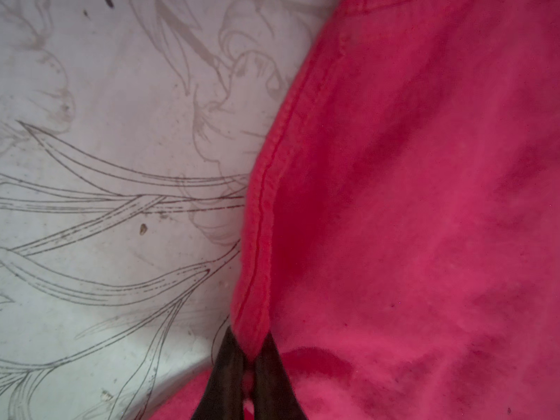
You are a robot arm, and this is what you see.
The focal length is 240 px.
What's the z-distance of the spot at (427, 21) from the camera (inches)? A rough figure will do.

3 inches

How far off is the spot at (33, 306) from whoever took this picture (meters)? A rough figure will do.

0.08 meters

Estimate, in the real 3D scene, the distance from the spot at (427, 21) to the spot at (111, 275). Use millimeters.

134 millimeters

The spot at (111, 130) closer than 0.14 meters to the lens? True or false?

true

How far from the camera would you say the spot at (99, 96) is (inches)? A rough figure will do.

3 inches

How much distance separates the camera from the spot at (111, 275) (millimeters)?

82 millimeters

